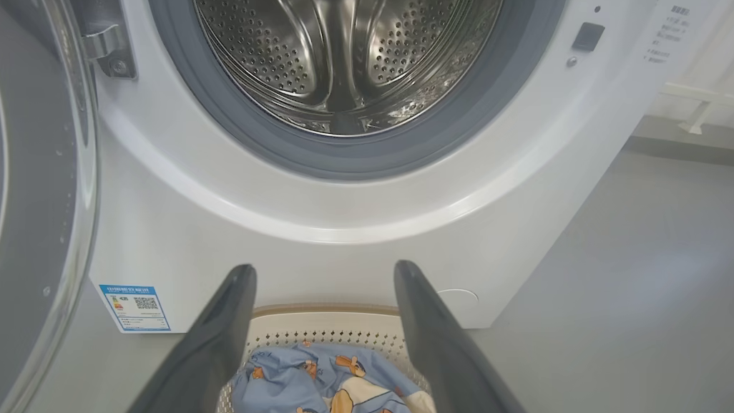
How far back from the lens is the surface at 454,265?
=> Its depth is about 47.0 centimetres.
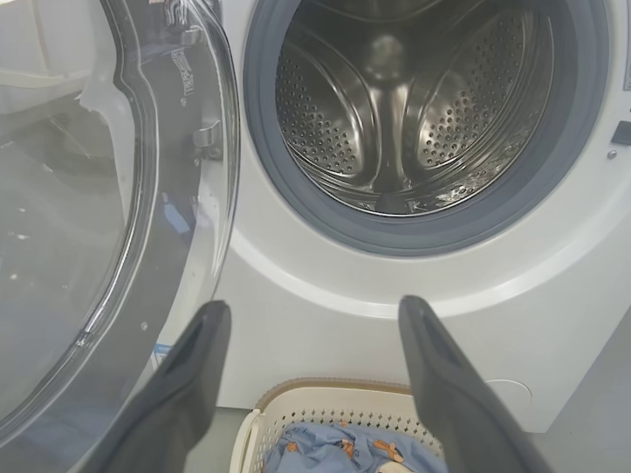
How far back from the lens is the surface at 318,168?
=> Its depth is about 44.3 centimetres.
